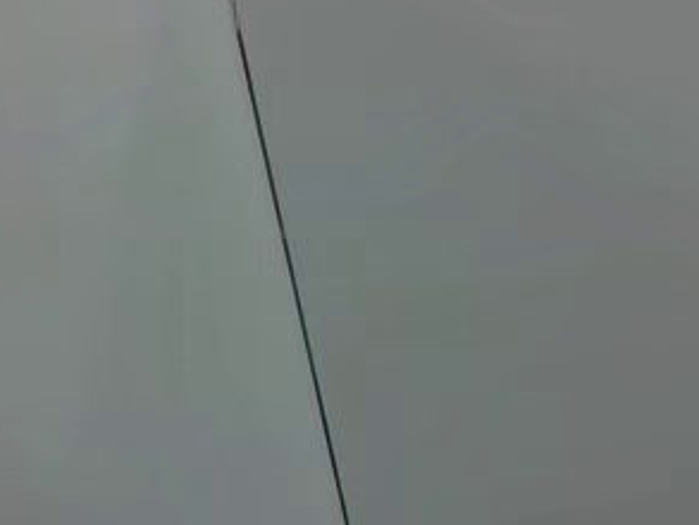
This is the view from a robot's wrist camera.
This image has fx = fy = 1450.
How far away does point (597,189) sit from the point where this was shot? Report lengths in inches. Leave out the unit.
36.9
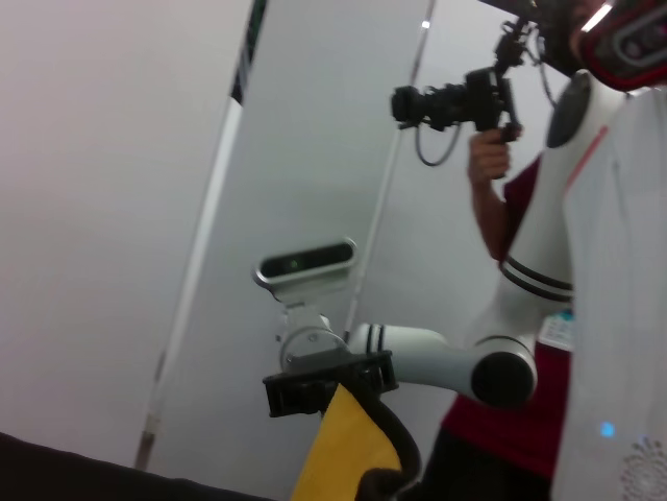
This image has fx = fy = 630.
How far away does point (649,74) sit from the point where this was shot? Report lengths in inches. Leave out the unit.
15.0
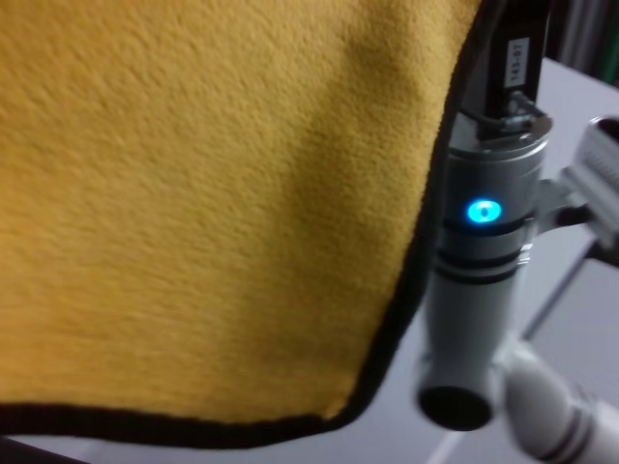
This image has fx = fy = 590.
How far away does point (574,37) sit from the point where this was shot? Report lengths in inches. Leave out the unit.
56.5
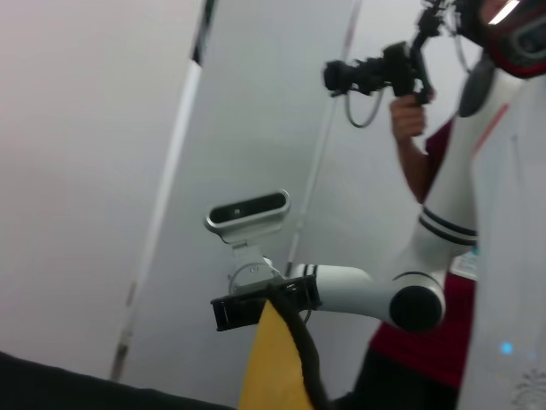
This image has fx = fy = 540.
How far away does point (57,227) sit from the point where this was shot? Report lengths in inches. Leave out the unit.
34.3
